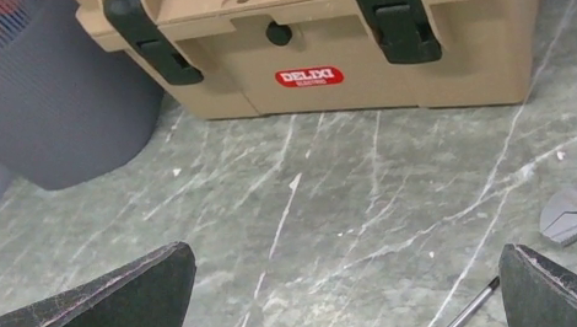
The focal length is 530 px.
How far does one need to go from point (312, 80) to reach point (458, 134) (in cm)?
15.8

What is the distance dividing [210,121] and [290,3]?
0.958ft

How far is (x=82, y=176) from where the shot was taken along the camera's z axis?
73.9cm

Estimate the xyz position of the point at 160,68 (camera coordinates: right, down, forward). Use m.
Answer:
(-0.128, -0.097, 0.574)

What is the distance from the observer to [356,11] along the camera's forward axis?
0.416 meters

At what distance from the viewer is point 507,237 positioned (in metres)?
0.409

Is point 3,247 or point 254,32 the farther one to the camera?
point 3,247

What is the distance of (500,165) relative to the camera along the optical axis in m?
0.452

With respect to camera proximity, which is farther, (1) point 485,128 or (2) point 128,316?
(1) point 485,128

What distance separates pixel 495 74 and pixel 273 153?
0.857 feet

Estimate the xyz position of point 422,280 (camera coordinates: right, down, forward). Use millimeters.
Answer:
(110, 96, 423)

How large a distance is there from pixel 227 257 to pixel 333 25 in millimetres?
248

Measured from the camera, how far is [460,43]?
1.405ft

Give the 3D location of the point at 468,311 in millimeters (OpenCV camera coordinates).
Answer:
(136, 112, 383)

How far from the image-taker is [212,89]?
62.2cm

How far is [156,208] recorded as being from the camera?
64.7 cm

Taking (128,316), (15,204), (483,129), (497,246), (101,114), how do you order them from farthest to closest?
(15,204) > (101,114) > (483,129) > (497,246) > (128,316)

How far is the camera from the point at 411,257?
0.441 metres

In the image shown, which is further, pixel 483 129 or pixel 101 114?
pixel 101 114

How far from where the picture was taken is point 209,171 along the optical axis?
640 millimetres

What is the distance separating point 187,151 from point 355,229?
0.919 ft

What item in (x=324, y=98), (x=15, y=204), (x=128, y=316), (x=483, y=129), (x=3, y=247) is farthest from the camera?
(x=15, y=204)

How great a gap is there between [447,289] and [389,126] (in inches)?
7.74
